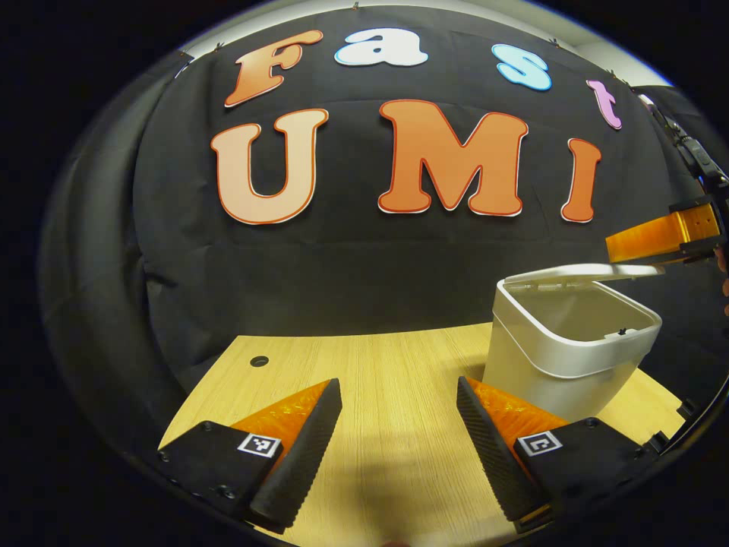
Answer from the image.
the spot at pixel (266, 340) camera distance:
67.3 cm
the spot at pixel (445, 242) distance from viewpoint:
55.6 cm
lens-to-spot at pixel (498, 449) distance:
5.8 cm
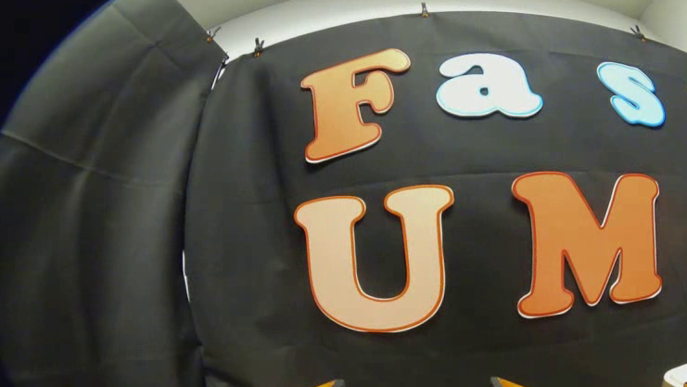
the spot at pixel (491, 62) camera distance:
58.6 cm
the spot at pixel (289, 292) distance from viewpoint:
55.8 cm
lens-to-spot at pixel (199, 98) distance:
73.0 cm
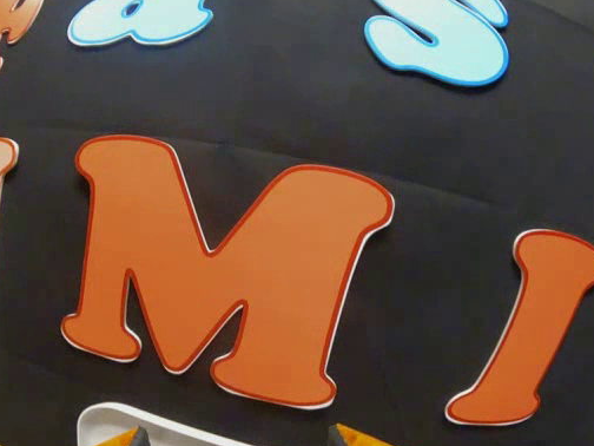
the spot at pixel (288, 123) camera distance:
38.3 cm
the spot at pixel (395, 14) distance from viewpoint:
37.8 cm
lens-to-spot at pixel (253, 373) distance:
38.3 cm
